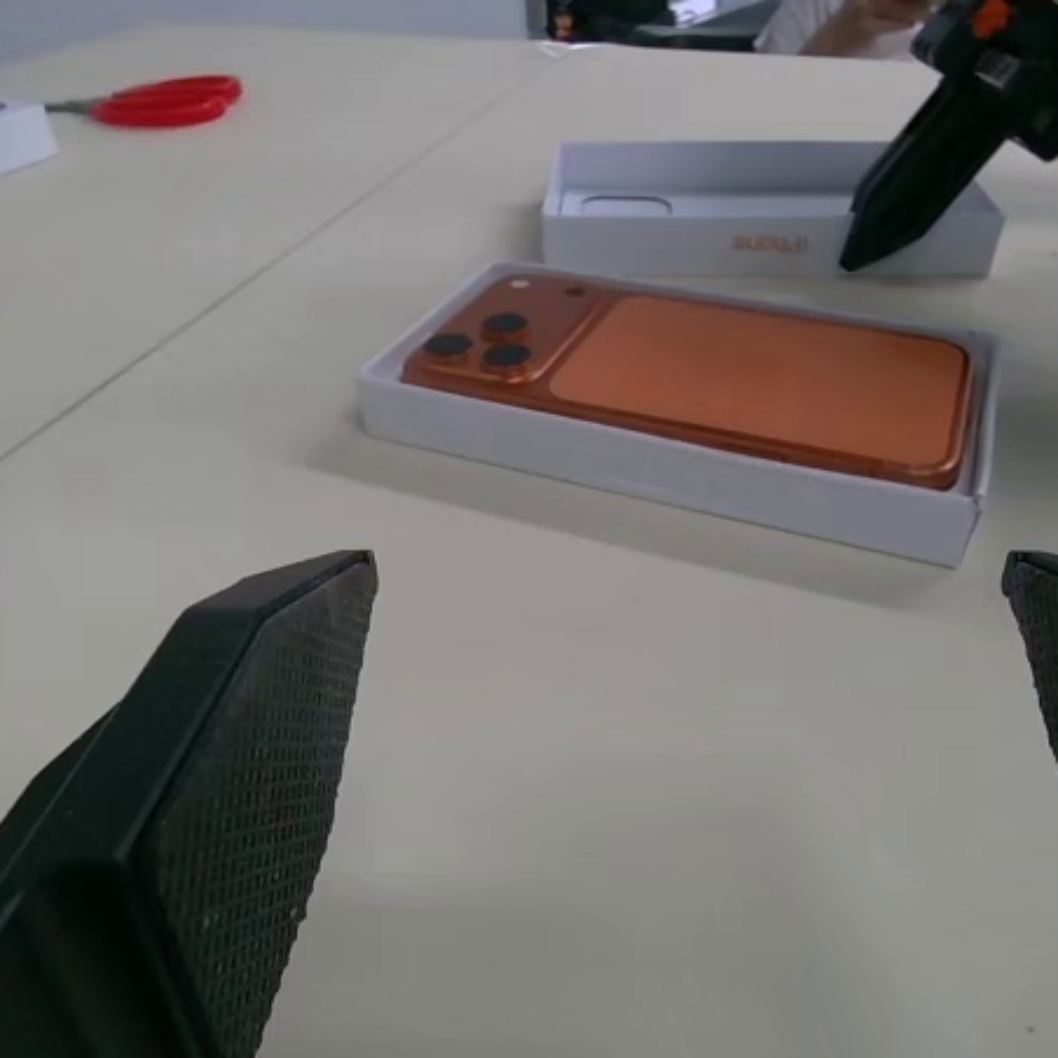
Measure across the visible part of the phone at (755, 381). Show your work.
Real size ≈ 15.9 cm
Edges: (442, 327), (968, 418)
Apparent size = √((968 − 442)² + (418 − 327)²) = 534 px
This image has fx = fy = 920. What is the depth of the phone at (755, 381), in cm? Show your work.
Distance from the camera = focal length × real size / apparent size = 920 × 15.9 / 534 = 27.4 cm
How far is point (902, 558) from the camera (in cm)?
22.8
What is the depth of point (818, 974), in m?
0.143
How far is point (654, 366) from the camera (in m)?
0.272
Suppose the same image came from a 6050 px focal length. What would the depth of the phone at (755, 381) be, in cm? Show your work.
Distance from the camera = focal length × real size / apparent size = 6050 × 15.9 / 534 = 180.1 cm
